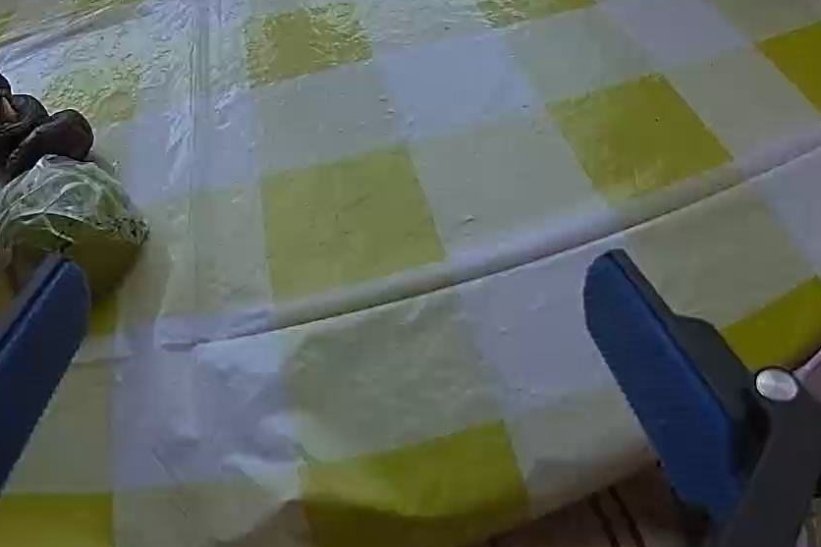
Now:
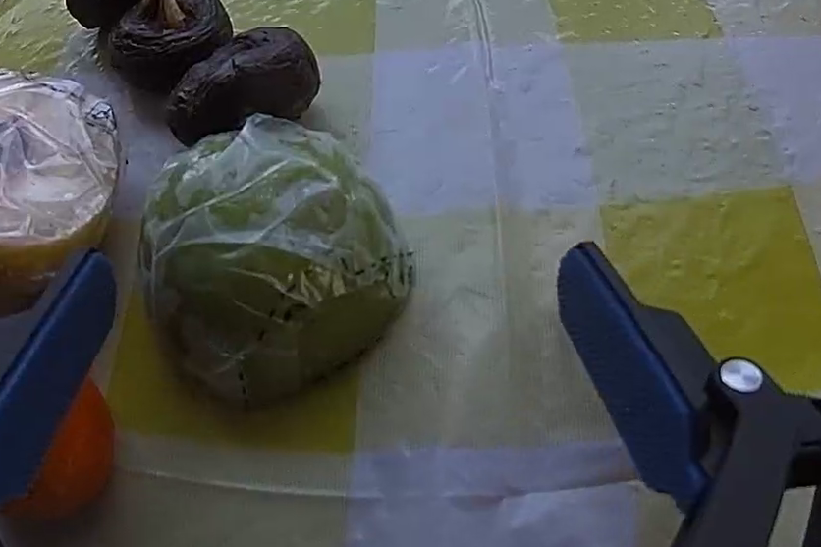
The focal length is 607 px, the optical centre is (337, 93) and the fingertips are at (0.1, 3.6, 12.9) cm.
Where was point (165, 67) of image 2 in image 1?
[8, 146]
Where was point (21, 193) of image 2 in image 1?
out of view
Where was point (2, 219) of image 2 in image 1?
out of view
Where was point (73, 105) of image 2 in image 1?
out of view
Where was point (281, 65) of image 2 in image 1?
[62, 128]
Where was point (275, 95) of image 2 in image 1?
[60, 145]
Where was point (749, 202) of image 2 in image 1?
[368, 160]
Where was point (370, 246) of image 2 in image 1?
[107, 212]
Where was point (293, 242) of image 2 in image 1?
[60, 210]
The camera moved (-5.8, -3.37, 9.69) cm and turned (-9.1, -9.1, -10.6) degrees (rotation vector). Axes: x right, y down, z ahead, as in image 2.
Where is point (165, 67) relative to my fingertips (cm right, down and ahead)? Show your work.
In image 1: (8, 146)
Lens distortion: large, but it mostly cancels out here
With the camera's turn undone = (8, 146) rotated by (9.1, 9.1, 10.6) degrees = (127, 0)
Disparity in y = 0 − 67 = -67 px
Pixels from centre = 0 − 93 = -93 px
Depth = (focal length × move down − pixels from centre × move ahead) ÷ disparity = (607 × (-3.37) − (-93) × 9.69) ÷ (-67) = (-2045.59 − (-901.17)) ÷ (-67) = -1144.42 ÷ (-67) = 17.1 cm
Right of the camera = (x − centre x) × depth ÷ focal length = (165 − 337) × 17.1 ÷ 607 = -4.8 cm
Down from the camera = (y − centre y) × depth ÷ focal length = (67 − 93) × 17.1 ÷ 607 = -0.7 cm
Offset = (right, down, depth) − fingertips = (-4.8, -0.7, 17.1) − (0.1, 3.6, 12.9) = (-4.9, -4.3, 4.2) cm
Between the fingers? no
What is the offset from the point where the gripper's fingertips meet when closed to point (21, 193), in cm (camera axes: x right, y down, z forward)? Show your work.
In image 1: out of view, so can't triangulate
Depth ≈ 12.1 cm
Right of the camera ≈ -7.1 cm
Down from the camera ≈ 2.3 cm
Offset = (right, down, depth) − fingertips = (-7.1, 2.3, 12.1) − (0.1, 3.6, 12.9) = (-7.2, -1.3, -0.8) cm
Between the fingers? no
